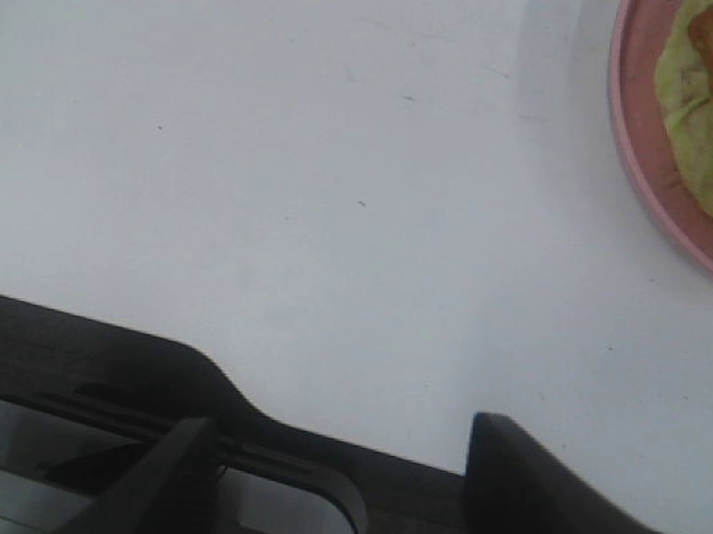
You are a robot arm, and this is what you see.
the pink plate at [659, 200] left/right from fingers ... Right: 0.138 m.
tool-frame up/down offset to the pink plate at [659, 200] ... Up: 0.009 m.
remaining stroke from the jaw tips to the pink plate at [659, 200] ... 0.173 m.
